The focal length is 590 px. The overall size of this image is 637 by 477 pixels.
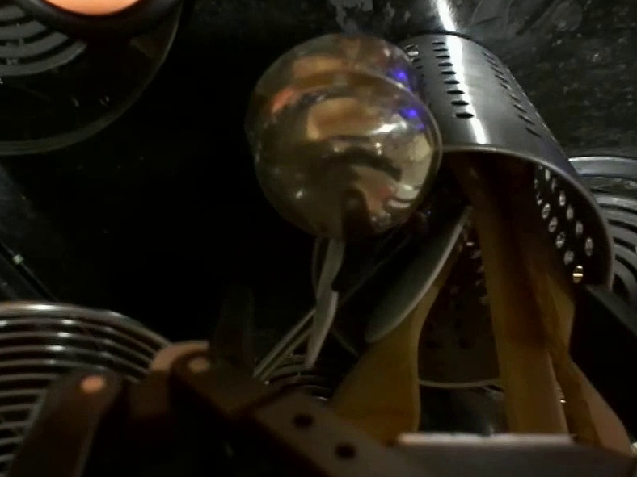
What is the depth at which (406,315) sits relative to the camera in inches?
10.11

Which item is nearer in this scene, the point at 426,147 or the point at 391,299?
the point at 426,147

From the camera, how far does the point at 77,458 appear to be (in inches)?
3.45

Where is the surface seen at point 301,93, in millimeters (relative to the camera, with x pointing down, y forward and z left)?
(-43, 174, 5)

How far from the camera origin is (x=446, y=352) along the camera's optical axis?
0.28 metres

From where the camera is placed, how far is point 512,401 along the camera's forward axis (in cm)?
23.3

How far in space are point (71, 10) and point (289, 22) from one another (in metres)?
0.17

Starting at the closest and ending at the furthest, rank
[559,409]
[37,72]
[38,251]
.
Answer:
1. [559,409]
2. [37,72]
3. [38,251]

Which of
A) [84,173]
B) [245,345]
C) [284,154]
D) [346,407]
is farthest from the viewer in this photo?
[84,173]

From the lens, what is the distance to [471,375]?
270 millimetres

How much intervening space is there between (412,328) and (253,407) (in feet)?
0.55

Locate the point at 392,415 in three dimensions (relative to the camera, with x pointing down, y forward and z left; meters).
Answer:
(0.064, 0.217, -0.027)

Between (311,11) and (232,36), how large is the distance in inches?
2.08

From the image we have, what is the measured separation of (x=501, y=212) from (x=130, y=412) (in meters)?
0.22

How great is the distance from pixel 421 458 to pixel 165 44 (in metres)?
0.34

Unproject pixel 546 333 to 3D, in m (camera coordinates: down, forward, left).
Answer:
(0.037, 0.234, -0.089)

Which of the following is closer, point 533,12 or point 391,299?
point 391,299

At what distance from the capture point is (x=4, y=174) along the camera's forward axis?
43.7 centimetres

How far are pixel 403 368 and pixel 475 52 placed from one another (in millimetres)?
191

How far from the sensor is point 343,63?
6.91 inches

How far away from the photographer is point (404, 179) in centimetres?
17.5

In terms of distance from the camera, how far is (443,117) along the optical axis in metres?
0.24

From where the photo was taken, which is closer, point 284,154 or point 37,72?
point 284,154
